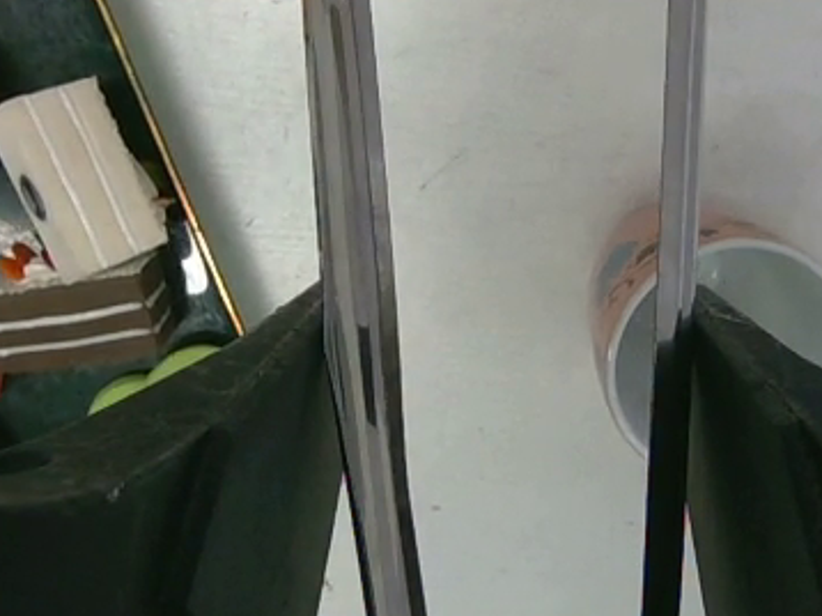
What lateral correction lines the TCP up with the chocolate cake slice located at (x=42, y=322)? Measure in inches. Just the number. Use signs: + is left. 7.0
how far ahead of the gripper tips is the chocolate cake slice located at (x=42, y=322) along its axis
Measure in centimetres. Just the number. 9.2
